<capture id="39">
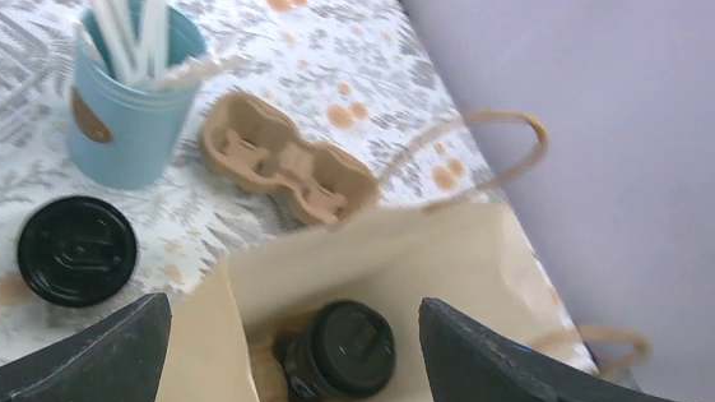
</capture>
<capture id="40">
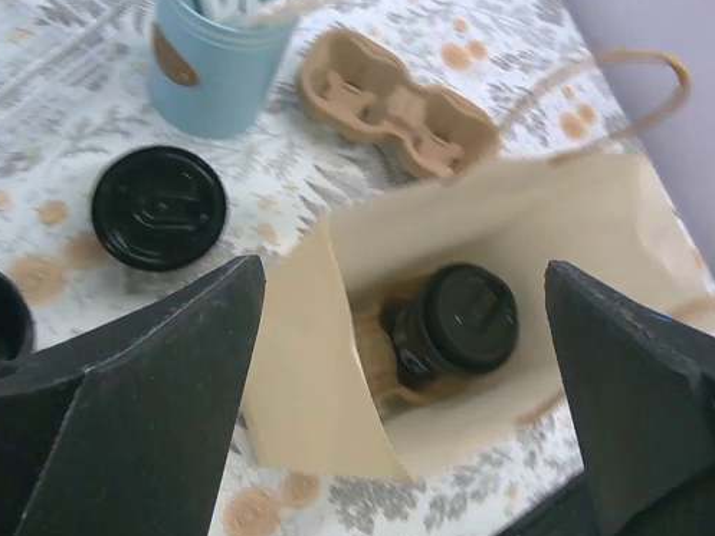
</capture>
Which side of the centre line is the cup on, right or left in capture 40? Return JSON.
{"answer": "left"}

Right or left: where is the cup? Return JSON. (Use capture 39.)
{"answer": "left"}

